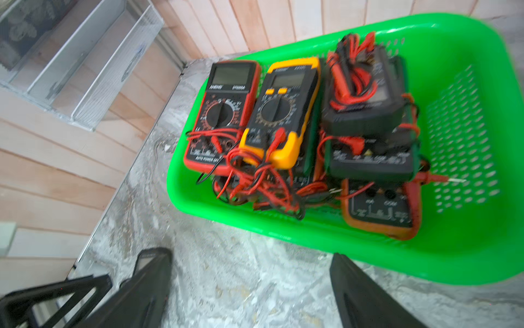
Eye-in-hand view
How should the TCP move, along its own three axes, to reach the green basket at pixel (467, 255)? 15.5 centimeters right, 2.7 centimeters down, 2.8 centimeters forward
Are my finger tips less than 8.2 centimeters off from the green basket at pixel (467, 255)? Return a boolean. False
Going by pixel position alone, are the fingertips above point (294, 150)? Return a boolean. False
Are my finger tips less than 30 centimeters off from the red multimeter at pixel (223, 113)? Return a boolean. True
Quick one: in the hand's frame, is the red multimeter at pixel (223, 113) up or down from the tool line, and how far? 2.4 centimeters up
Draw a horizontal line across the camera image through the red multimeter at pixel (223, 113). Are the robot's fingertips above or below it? Below
